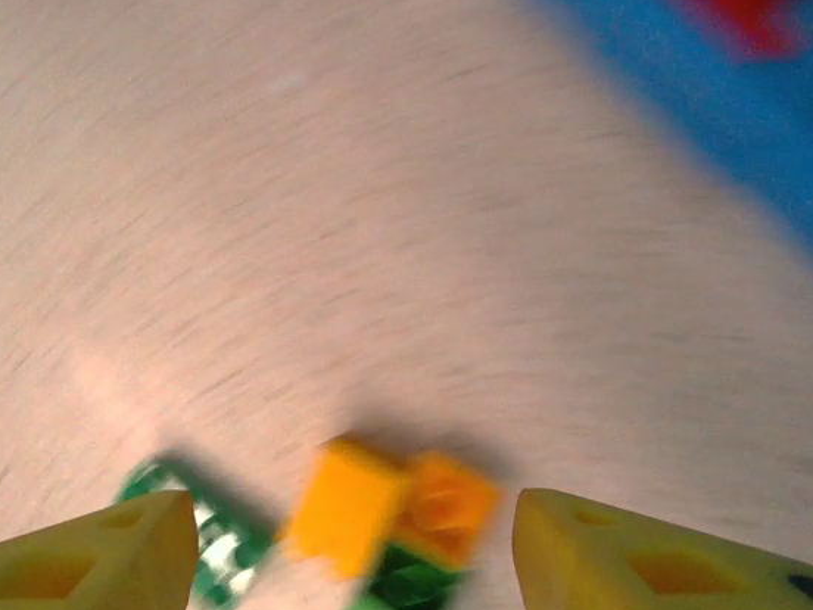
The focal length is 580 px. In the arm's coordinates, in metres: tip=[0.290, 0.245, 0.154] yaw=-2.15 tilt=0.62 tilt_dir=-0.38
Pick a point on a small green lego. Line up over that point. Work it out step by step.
Small green lego: pixel (399, 607)
Spot straight below the gripper: (402, 442)
Error right in the image ≈ -0.001 m
Error up in the image ≈ -0.057 m
Image right, in the arm's axes = (cos(yaw), sin(yaw)) = (cos(-2.15), sin(-2.15)) = (-0.547, -0.837)
Image up, in the arm's axes = (-sin(yaw), cos(yaw)) = (0.837, -0.547)
Move = error right × image right + error up × image up = -0.001 × (-0.547, -0.837) + (-0.057) × (0.837, -0.547) = (-0.047, 0.032) m
New position = tip + move = (0.290, 0.245) + (-0.047, 0.032) = (0.243, 0.277) m
Distance to move = √((-0.047)² + 0.032²) = 0.057 m
Lined up to begin with (within 0.02 m)? 0.057 ≥ 0.02, so no
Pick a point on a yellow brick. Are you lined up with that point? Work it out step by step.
Yellow brick: pixel (345, 519)
Spot straight below the gripper: (402, 442)
Error right in the image ≈ -0.019 m
Error up in the image ≈ -0.024 m
Image right, in the arm's axes = (cos(yaw), sin(yaw)) = (cos(-2.15), sin(-2.15)) = (-0.547, -0.837)
Image up, in the arm's axes = (-sin(yaw), cos(yaw)) = (0.837, -0.547)
Move = error right × image right + error up × image up = -0.019 × (-0.547, -0.837) + (-0.024) × (0.837, -0.547) = (-0.010, 0.029) m
New position = tip + move = (0.290, 0.245) + (-0.010, 0.029) = (0.280, 0.274) m
Distance to move = √((-0.010)² + 0.029²) = 0.031 m
Lined up (within 0.02 m)? 0.031 ≥ 0.02, so no
